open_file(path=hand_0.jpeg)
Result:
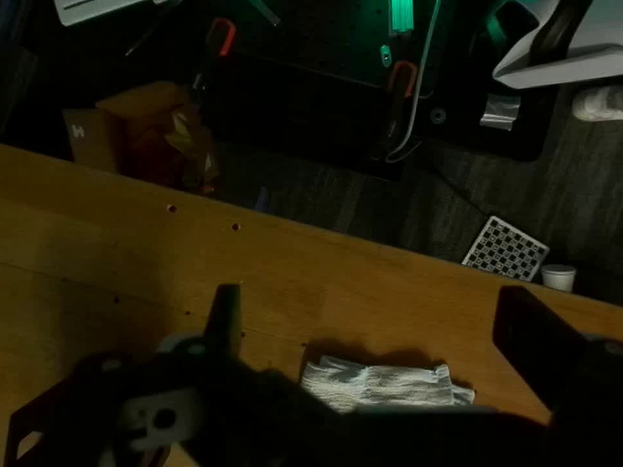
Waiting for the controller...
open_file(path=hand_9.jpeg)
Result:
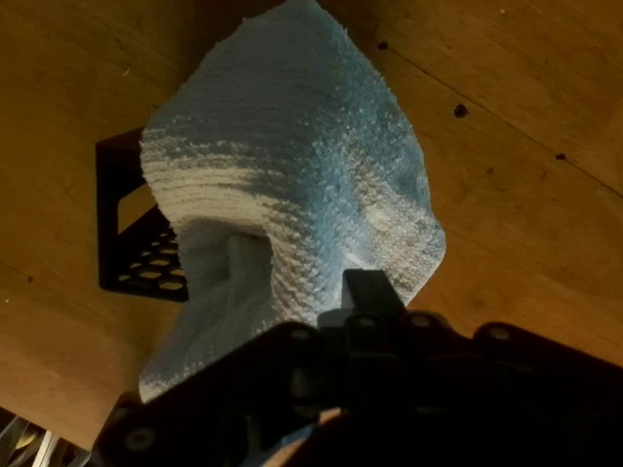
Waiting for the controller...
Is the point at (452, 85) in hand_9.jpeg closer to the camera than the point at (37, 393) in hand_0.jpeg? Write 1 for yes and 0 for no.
1
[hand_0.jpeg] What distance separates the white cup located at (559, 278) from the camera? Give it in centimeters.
Around 138.8 centimetres
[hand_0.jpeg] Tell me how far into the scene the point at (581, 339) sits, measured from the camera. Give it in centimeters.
Around 13.2 centimetres
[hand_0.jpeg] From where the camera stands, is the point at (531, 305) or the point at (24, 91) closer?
The point at (531, 305)
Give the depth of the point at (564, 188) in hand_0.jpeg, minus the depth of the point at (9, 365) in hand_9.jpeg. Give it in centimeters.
104.3 centimetres
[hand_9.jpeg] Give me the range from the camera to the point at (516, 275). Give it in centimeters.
Around 37.6 centimetres
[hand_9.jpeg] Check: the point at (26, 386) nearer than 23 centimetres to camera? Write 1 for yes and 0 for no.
0
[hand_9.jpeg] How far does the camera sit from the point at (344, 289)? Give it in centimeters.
Around 15.8 centimetres
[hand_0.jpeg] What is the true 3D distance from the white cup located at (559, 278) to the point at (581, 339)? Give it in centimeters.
Around 140.3 centimetres
